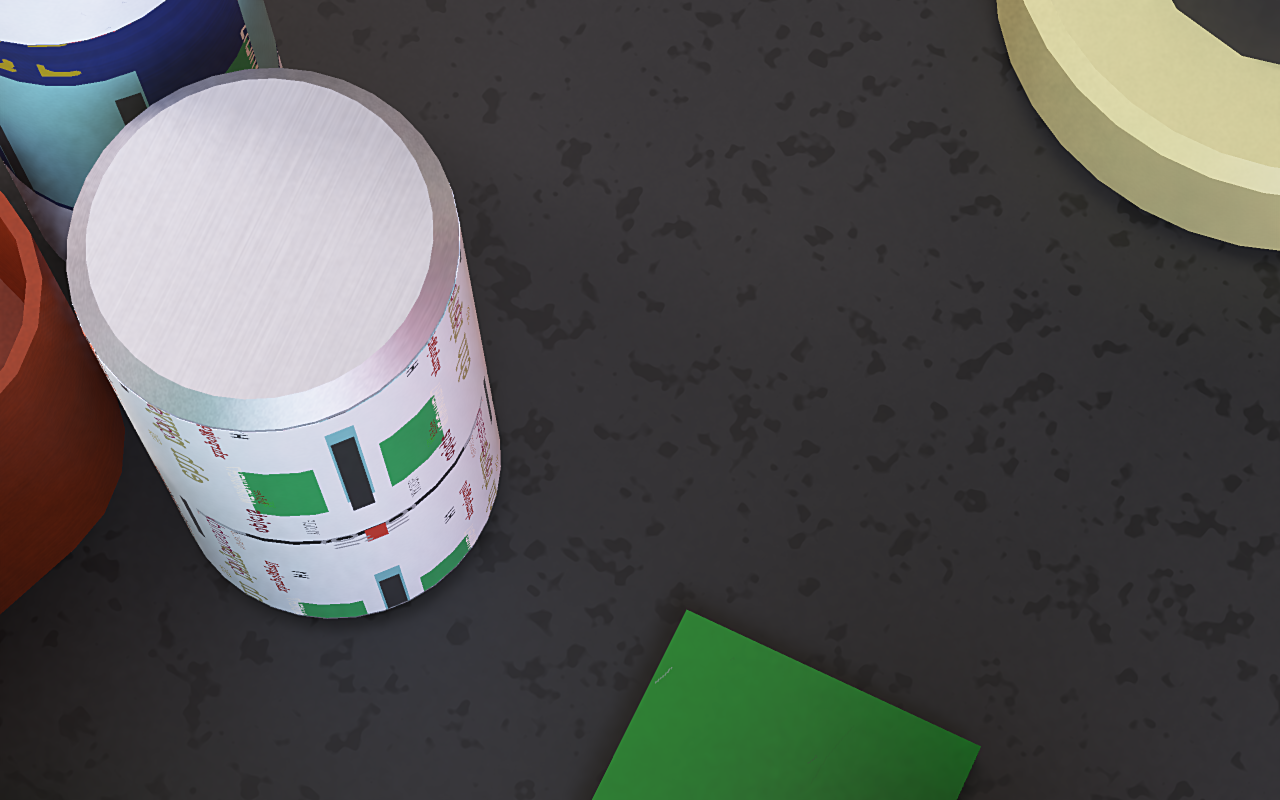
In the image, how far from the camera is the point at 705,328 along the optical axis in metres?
0.606

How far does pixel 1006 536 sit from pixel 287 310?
0.179 metres

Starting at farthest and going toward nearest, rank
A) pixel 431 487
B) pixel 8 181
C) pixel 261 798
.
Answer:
pixel 8 181 → pixel 261 798 → pixel 431 487

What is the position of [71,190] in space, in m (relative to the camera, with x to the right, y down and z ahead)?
(-0.110, -0.041, 0.563)

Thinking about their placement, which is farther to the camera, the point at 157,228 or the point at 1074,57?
the point at 1074,57

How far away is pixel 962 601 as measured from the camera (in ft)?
1.920

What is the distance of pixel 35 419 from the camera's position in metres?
0.536

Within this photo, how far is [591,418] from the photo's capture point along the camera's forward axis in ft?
1.968

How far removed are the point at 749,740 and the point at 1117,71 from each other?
154 mm

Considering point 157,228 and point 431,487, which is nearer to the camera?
point 157,228

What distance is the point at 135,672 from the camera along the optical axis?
583 millimetres

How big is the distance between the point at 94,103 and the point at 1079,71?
19.9 cm

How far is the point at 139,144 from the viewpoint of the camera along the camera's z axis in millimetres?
488

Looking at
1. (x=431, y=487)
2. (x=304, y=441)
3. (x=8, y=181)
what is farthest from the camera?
(x=8, y=181)

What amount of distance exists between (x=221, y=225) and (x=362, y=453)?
0.046 metres

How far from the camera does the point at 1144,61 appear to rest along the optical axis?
0.587 m

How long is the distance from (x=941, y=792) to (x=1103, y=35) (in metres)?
0.157

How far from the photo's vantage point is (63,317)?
0.541 m

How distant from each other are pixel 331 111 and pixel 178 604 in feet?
0.457

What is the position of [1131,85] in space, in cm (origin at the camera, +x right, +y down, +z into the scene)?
(9.9, -6.3, 58.5)

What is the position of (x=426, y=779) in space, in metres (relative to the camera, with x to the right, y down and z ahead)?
(-0.042, 0.075, 0.574)

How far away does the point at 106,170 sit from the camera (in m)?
0.487

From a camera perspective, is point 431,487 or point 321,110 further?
point 431,487
